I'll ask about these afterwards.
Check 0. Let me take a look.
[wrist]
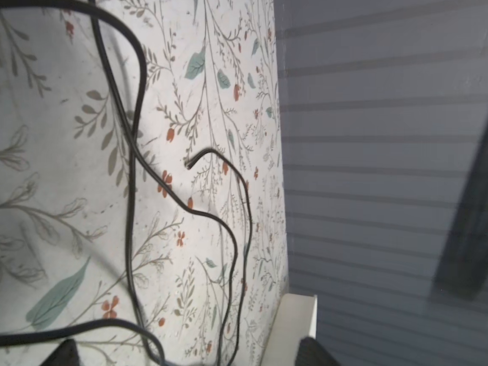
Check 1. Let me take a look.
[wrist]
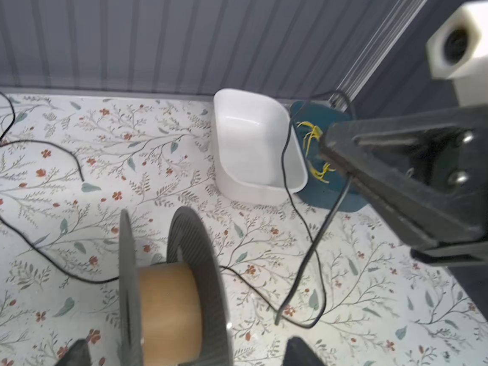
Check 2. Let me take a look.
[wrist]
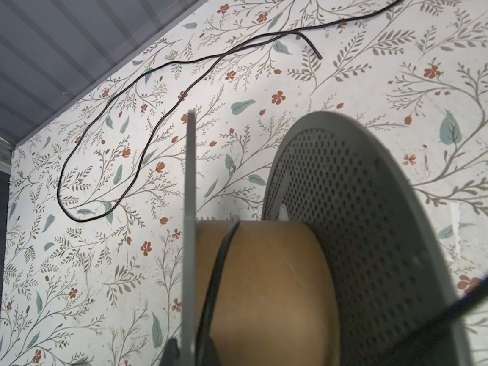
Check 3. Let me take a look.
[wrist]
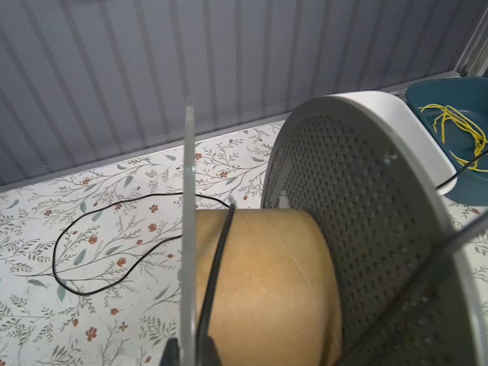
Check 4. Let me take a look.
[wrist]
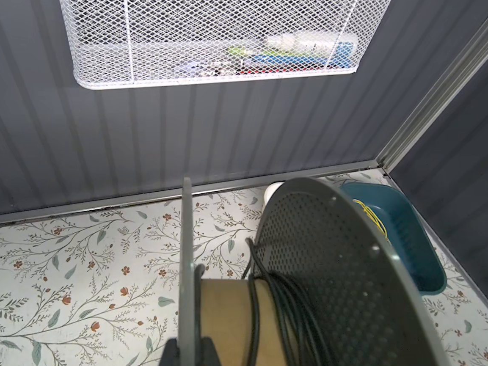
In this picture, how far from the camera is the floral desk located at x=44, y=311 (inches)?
17.7 inches
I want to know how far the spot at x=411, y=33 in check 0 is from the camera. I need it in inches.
17.2 inches
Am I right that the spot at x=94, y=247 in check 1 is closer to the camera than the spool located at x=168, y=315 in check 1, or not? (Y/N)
N
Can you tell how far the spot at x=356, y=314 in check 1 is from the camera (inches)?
19.2 inches
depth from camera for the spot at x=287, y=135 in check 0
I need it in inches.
22.1 inches
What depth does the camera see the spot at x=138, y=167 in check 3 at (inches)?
22.3 inches
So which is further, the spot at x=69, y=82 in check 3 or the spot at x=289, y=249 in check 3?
the spot at x=69, y=82 in check 3
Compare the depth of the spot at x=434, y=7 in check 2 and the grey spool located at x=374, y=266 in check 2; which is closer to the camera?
the grey spool located at x=374, y=266 in check 2
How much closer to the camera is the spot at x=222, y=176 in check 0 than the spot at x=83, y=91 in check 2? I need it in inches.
9.8 inches
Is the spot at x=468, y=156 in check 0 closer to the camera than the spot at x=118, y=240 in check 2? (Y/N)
N
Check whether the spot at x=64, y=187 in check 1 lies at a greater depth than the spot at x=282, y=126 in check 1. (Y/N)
N
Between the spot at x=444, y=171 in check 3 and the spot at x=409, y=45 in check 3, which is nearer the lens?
the spot at x=444, y=171 in check 3
